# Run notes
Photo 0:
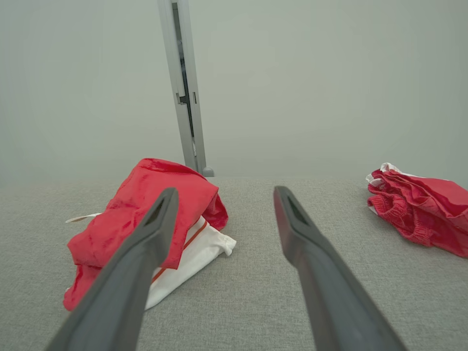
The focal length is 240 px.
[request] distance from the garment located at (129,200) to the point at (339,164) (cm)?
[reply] about 74.0 cm
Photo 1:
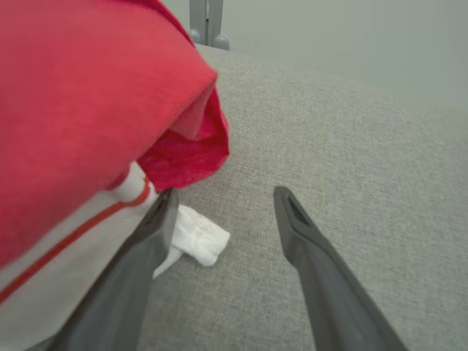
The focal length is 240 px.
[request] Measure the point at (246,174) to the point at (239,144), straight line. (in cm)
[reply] about 2.7 cm
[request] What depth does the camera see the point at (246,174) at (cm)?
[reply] about 15.6 cm
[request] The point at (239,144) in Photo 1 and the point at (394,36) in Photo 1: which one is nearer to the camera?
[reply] the point at (239,144) in Photo 1
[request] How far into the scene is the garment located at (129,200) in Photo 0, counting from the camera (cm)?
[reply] about 27.1 cm
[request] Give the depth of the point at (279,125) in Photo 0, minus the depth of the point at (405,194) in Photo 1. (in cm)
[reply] 61.2 cm
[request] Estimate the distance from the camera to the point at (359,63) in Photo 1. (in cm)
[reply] about 55.5 cm
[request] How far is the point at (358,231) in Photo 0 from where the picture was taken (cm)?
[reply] about 33.4 cm
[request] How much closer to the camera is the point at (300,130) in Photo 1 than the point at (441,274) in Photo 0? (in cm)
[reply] 7.9 cm
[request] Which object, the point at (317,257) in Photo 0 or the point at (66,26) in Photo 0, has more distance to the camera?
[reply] the point at (66,26) in Photo 0
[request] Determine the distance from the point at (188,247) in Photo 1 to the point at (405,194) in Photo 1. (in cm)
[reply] about 15.1 cm
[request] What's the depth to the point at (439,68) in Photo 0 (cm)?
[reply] about 68.9 cm
